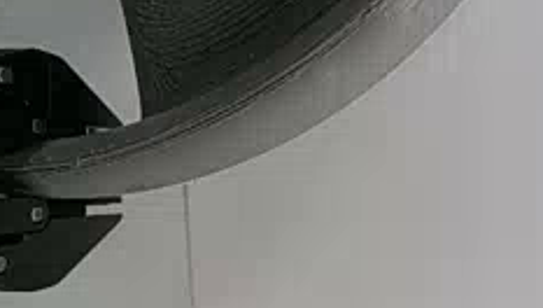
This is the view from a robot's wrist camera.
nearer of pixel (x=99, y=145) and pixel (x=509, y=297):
pixel (x=99, y=145)
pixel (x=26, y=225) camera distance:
12.0cm
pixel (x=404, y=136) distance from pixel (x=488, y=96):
6.0cm
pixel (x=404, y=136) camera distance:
32.6cm
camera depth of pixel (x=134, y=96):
35.6cm
